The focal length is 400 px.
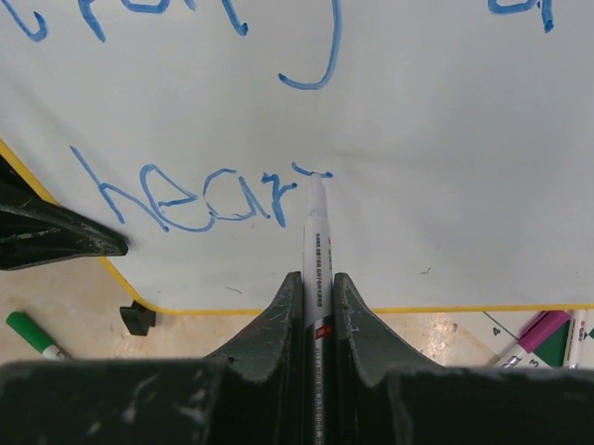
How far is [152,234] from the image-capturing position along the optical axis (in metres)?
0.248

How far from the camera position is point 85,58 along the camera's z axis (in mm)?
167

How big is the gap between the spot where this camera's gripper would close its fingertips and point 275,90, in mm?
80

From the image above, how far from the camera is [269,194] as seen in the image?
21.2 centimetres

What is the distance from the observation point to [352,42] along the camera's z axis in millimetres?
147

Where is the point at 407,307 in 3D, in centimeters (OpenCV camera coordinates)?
(8.0, 6.1, 28.0)

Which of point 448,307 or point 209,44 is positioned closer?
point 209,44

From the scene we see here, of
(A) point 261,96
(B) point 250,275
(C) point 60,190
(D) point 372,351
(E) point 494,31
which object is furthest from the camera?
(B) point 250,275

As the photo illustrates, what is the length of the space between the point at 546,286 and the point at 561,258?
2.9 cm

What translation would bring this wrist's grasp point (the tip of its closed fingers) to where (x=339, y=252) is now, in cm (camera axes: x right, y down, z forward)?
(1.6, -0.3, 9.4)

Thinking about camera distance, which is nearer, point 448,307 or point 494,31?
point 494,31

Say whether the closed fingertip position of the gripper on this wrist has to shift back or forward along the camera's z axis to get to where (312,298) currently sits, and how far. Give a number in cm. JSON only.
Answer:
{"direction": "back", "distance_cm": 4.0}

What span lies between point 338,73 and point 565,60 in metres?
0.086

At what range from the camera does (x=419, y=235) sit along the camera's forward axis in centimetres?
22.3

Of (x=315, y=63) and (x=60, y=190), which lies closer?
(x=315, y=63)

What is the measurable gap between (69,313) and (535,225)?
0.357m

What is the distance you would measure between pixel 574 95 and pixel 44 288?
396 mm

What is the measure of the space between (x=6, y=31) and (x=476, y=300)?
0.287 metres

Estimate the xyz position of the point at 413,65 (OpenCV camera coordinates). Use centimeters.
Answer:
(4.5, -6.0, 15.0)

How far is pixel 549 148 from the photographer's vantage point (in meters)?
0.169

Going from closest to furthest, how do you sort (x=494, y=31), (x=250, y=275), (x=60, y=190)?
(x=494, y=31)
(x=60, y=190)
(x=250, y=275)

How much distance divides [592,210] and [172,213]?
0.740 feet

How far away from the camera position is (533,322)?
0.286 m

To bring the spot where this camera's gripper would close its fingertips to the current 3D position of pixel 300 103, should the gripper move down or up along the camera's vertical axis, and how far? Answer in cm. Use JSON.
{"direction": "up", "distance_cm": 7.2}

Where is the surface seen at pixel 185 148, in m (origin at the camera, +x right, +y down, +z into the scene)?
(-0.052, -0.035, 0.195)

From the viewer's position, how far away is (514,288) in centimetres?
25.1

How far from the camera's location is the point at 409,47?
0.477 feet
